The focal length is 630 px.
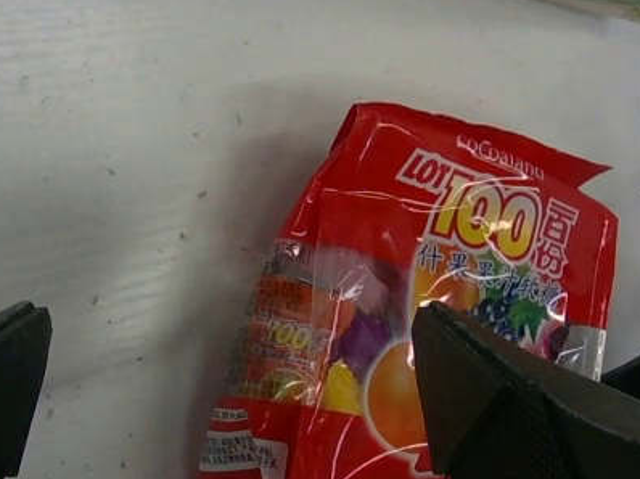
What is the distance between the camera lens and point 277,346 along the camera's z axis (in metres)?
0.19

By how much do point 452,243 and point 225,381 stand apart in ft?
0.29

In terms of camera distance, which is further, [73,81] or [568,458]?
[73,81]

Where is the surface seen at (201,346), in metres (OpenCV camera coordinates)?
(-0.041, 0.037, 0.215)

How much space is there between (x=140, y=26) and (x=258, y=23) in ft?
0.15

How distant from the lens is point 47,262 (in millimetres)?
178

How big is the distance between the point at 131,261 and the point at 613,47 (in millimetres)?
317

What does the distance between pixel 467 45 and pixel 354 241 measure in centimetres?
14.0

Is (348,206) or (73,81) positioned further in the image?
(348,206)

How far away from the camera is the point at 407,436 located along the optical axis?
205 mm

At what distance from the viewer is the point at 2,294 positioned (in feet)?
0.56

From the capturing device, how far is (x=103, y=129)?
7.33 inches

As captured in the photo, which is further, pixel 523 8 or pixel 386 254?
pixel 523 8

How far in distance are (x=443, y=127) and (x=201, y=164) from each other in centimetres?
8.1

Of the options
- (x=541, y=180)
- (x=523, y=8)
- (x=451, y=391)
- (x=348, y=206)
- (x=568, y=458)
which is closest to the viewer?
(x=568, y=458)

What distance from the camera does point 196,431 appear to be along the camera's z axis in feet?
0.71

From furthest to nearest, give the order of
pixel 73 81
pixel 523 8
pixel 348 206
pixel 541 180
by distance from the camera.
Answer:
1. pixel 523 8
2. pixel 541 180
3. pixel 348 206
4. pixel 73 81

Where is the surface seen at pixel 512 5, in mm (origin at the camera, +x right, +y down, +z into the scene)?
(93, -114, 314)

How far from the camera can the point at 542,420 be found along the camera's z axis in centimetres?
9.0

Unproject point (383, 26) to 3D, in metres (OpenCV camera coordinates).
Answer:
(0.025, -0.087, 0.259)

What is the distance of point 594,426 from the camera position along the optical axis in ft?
0.25

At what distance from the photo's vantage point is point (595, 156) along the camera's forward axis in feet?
1.23
